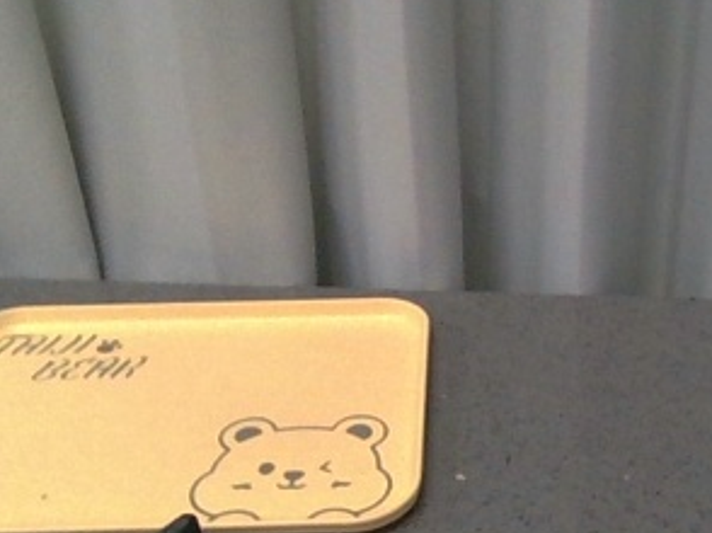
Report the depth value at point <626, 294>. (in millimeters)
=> Roughly 726mm.
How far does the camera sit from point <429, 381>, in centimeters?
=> I'd estimate 61.1cm.
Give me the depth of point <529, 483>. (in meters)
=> Depth: 0.512m.
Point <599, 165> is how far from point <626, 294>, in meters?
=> I get 0.117m.
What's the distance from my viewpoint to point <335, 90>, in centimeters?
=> It's roughly 68.5cm from the lens.
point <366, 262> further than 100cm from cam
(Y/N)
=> N
